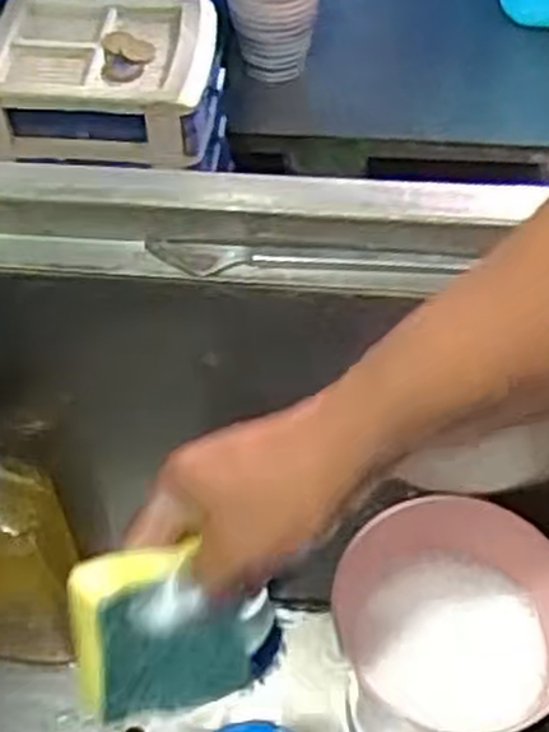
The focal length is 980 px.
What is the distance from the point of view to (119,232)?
510mm

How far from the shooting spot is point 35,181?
1.631ft

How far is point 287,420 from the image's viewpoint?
421mm

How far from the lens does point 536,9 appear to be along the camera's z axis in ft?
3.19

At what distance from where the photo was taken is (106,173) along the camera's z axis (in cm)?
50.0

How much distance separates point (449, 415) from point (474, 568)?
31.4cm

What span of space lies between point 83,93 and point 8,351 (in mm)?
195

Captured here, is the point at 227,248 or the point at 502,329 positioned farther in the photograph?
the point at 227,248

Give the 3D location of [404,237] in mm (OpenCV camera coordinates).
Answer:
(66, -65, 495)

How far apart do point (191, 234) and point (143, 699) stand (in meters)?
0.22

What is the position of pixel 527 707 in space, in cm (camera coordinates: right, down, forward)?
(15.9, 21.3, 63.2)

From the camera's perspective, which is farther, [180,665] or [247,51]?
[247,51]

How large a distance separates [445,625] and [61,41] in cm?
50.5

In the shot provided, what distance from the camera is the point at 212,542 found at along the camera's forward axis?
42.8cm

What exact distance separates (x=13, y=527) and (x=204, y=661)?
20.7cm

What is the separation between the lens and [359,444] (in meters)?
0.40

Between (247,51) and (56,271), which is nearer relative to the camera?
(56,271)

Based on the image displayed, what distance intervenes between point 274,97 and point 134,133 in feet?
0.83

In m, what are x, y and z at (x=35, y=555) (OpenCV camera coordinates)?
(-0.154, 0.122, 0.650)

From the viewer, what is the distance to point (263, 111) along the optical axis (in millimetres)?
931

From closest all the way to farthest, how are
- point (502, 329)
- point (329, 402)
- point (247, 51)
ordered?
point (502, 329), point (329, 402), point (247, 51)

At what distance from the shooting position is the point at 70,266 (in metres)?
0.50

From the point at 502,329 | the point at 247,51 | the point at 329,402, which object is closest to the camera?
the point at 502,329
